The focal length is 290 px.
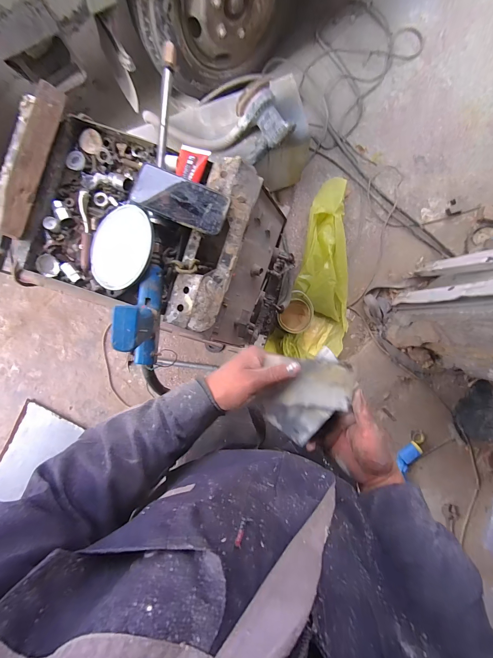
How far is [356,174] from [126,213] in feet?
4.165

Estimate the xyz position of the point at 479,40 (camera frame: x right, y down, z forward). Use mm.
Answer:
(1134, -1399, 1392)

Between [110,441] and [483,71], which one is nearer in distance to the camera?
[110,441]

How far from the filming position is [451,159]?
139.4 cm

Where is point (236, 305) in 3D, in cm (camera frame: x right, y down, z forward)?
(-2.3, -5.5, 66.8)

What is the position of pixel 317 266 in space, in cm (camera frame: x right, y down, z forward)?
(33.1, -28.8, 132.8)

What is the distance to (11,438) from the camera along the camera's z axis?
1.502m

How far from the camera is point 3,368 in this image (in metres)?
1.508

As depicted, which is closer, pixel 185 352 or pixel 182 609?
pixel 182 609

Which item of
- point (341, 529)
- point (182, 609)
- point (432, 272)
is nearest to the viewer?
point (182, 609)

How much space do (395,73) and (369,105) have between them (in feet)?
0.625

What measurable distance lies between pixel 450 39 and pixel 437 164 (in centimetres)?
60.4

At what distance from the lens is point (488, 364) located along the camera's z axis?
1066 mm

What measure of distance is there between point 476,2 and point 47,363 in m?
2.753

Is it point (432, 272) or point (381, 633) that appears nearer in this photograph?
point (381, 633)

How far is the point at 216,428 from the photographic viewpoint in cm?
68.7

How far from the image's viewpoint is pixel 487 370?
1.111m

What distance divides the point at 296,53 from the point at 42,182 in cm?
149.1

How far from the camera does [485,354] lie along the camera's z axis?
3.359ft

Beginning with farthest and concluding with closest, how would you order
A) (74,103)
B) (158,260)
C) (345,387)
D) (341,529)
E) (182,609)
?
1. (74,103)
2. (158,260)
3. (345,387)
4. (341,529)
5. (182,609)

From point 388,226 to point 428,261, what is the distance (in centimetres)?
25.4

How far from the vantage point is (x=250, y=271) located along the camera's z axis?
0.666 metres

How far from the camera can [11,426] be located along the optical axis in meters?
1.482
